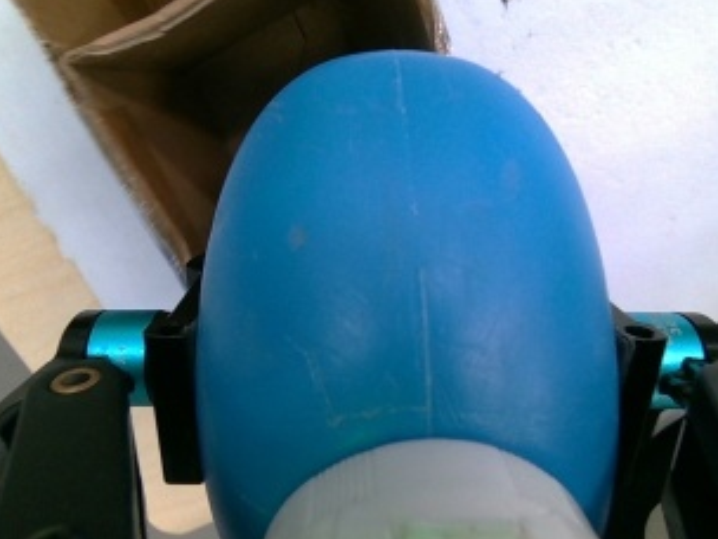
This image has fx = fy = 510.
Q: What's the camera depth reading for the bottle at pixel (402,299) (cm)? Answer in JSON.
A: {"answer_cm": 7.0}
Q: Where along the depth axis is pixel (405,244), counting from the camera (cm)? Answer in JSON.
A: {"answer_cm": 7.2}
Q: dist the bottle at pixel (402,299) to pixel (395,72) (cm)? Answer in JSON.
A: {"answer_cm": 4.0}
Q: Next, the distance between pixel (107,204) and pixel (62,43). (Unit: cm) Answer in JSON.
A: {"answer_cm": 19.5}
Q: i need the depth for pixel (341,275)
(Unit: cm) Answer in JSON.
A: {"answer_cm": 7.1}
